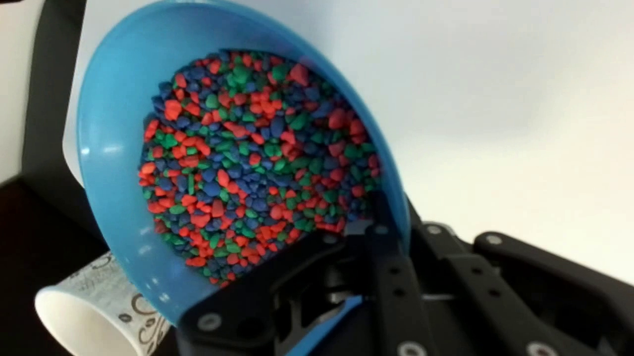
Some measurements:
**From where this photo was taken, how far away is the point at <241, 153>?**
201 millimeters

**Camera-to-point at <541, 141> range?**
187 millimeters

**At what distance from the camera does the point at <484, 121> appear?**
191 millimeters

